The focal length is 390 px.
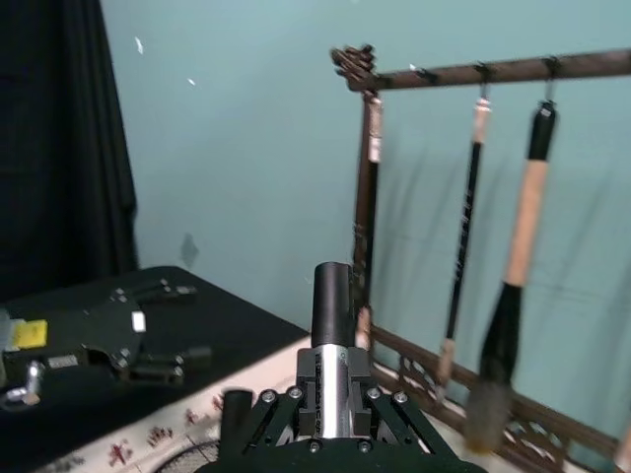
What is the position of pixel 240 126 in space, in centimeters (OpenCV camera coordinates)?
(-12.1, -17.7, 61.5)

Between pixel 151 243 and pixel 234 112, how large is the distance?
441 mm

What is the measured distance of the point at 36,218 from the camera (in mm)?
867

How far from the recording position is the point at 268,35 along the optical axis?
53.8 centimetres

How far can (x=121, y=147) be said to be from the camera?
0.866 meters

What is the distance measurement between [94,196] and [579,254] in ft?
2.954

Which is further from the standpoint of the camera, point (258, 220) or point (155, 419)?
point (258, 220)

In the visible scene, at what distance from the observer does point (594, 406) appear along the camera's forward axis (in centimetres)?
35.5

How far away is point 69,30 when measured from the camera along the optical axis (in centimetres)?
79.0

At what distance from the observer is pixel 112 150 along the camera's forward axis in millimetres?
857

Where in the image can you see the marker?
(334, 308)

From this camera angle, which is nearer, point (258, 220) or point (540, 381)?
point (540, 381)

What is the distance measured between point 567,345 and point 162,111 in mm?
741

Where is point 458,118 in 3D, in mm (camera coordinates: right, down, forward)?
(143, -119, 386)

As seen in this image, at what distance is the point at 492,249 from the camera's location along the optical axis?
1.294 ft

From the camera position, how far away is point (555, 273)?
1.202 ft

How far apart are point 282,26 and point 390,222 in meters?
0.304

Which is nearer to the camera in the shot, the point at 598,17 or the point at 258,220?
the point at 598,17
